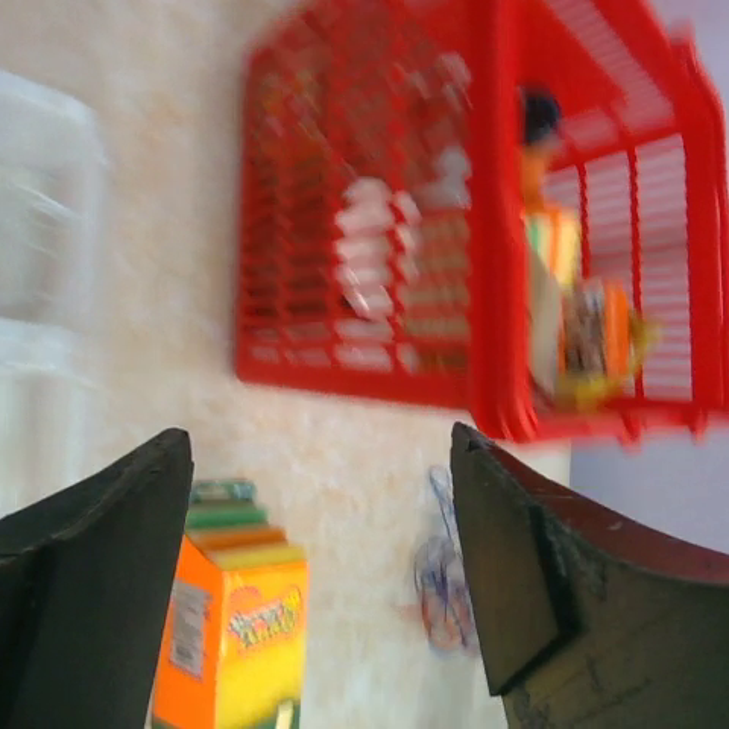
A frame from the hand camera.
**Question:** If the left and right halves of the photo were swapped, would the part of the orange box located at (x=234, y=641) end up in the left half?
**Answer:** no

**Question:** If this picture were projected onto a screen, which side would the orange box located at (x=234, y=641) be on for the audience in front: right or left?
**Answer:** left

